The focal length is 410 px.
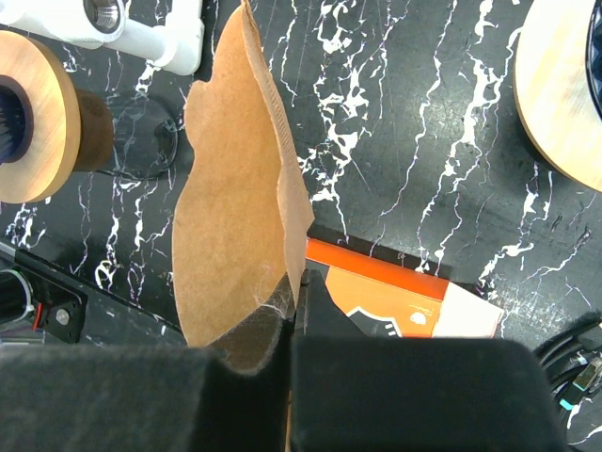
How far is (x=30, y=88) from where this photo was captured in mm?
287

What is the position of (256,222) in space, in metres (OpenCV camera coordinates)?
(-0.013, -0.001, 0.124)

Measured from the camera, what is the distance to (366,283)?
306 mm

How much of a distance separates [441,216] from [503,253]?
5.7 centimetres

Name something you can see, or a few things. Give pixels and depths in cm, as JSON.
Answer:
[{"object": "brown filter", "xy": [233, 207], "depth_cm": 12.6}]

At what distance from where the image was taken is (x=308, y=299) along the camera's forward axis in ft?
0.356

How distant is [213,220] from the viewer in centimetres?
12.8

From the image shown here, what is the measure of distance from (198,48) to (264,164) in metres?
0.308

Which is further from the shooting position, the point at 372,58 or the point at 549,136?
the point at 372,58

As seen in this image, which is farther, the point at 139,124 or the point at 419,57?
the point at 139,124

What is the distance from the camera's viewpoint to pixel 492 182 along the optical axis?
312 millimetres

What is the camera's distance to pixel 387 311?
30.2 cm

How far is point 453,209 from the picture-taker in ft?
1.070

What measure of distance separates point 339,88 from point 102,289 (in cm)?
35.8

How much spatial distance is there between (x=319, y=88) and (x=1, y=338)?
0.510 metres

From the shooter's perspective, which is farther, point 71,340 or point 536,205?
point 71,340

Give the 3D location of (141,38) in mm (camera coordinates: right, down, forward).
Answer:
(-122, -144, 320)

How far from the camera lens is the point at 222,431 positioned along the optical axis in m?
0.044
